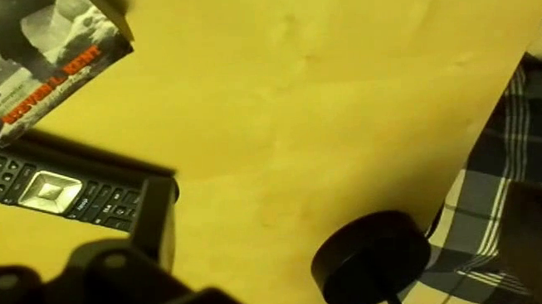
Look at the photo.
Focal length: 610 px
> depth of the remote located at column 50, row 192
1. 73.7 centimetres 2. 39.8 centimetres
2.
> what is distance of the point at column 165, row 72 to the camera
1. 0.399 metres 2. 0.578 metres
1.
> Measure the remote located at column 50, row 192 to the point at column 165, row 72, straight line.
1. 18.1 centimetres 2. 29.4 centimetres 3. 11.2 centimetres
3.
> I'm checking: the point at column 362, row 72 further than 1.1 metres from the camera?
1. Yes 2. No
2.
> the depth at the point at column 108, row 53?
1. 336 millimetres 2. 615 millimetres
1.
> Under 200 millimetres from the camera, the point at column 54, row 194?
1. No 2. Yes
1.
